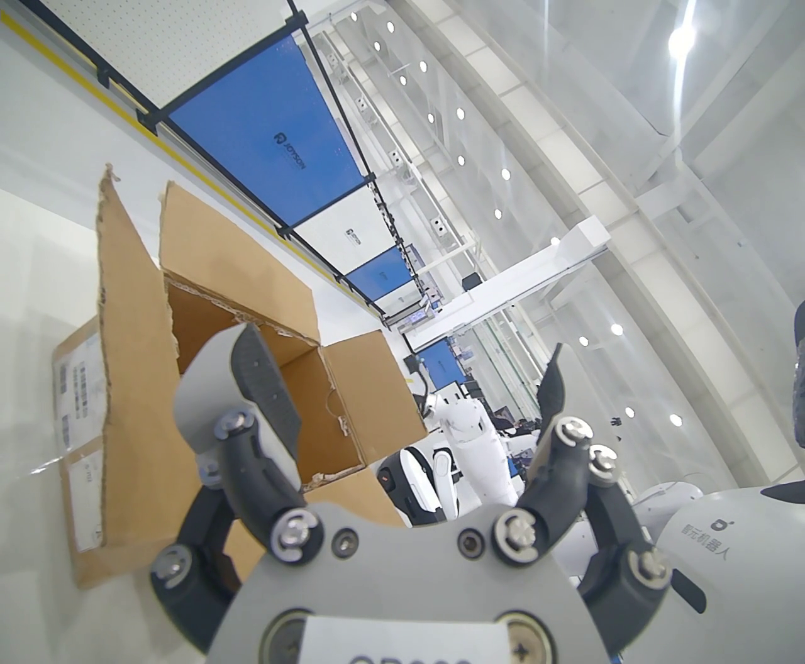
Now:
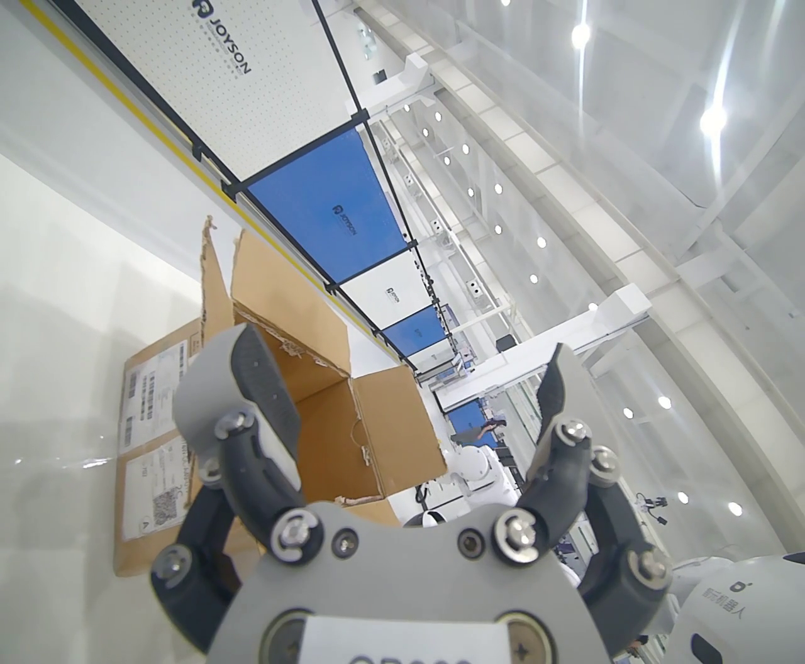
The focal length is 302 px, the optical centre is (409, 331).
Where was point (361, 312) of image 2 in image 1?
[321, 257]
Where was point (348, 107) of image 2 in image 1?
[282, 13]
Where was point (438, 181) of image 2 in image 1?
[394, 105]
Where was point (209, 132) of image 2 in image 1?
[115, 51]
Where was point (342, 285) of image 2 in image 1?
[296, 228]
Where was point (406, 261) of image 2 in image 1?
[365, 199]
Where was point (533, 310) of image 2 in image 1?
[497, 246]
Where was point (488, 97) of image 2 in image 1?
[446, 4]
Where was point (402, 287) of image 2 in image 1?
[363, 228]
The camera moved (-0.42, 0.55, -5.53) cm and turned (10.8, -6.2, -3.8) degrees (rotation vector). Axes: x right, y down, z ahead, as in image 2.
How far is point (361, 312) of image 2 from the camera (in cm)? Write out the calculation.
Same point in image 1: (321, 257)
Lens distortion: small
Corrected for the turn = (321, 257) rotated by (-10.8, 6.2, 3.8) degrees = (360, 312)
Disparity in x = 360 − 361 = -1 px, too small to triangulate
Estimated depth ≈ 399.6 cm
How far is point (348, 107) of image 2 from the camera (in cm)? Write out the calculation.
Same point in image 1: (282, 13)
Lens distortion: too large to triangulate
Estimated depth ≈ 197.5 cm
